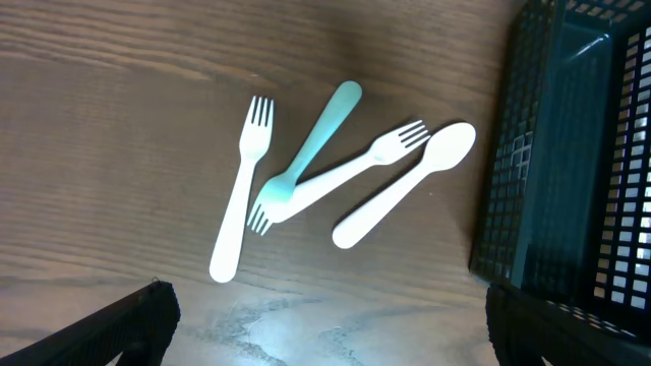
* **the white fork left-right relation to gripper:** left
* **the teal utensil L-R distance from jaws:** 0.3 centimeters to the left
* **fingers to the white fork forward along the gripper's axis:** 18.5 centimeters
